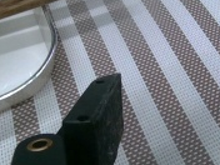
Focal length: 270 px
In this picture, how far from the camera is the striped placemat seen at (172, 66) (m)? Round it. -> 0.15 meters.
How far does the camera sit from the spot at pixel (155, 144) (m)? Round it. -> 0.12 meters.
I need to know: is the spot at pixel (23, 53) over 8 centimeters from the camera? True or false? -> True.
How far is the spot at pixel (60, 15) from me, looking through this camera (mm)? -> 182 millimeters.
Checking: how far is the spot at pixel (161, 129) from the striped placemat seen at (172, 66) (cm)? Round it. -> 4 centimeters.
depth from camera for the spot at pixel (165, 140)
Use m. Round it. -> 0.12 meters.
